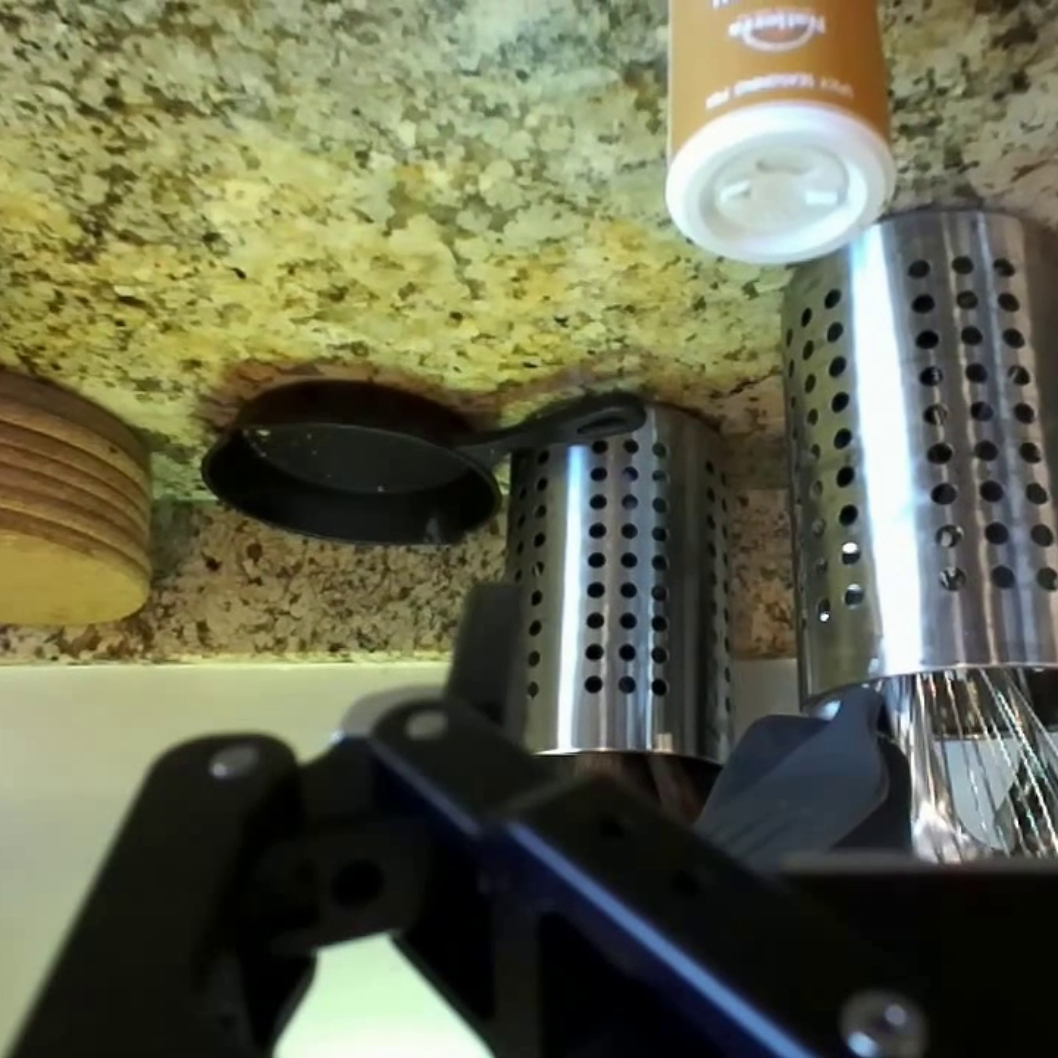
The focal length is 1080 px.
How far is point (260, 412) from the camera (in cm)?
53.8
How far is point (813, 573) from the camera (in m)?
0.40
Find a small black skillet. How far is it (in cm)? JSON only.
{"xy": [348, 460], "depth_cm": 60.5}
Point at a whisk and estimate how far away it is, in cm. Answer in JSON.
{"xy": [1001, 803], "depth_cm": 44.3}
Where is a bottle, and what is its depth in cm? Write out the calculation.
Position in the image: (779, 156)
Edges: (669, 132), (888, 132)
Apparent size = 888 - 669 = 219 px
Physical size ~ 4.6 cm
Distance = focal length * physical size / apparent size = 1080 * 4.6 / 219 = 22.7 cm
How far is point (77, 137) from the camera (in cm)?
38.3
